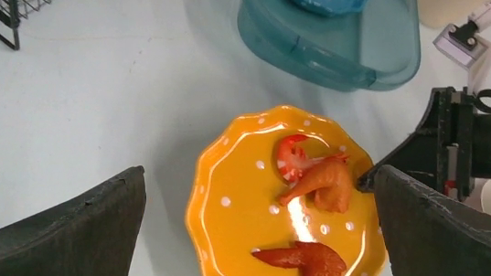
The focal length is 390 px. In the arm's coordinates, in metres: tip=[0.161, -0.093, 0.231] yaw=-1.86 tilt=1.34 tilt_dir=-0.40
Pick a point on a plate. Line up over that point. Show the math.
Plate: at (239, 238)
Where the gripper would land: (147, 256)
Error right in the picture ≈ 0.067 m
Error up in the picture ≈ 0.013 m
Picture right, in the arm's axes = (cos(yaw), sin(yaw)) = (cos(-1.86), sin(-1.86)) = (-0.285, -0.958)
Picture up, in the arm's axes = (-sin(yaw), cos(yaw)) = (0.958, -0.285)
Move = error right × picture right + error up × picture up = 0.067 × (-0.285, -0.958) + 0.013 × (0.958, -0.285) = (-0.007, -0.068) m
New position = tip + move = (0.161, -0.093) + (-0.007, -0.068) = (0.154, -0.161) m
Distance to move = √((-0.007)² + (-0.068)²) = 0.068 m
Lined up already (within 0.02 m)? 0.068 ≥ 0.02, so no
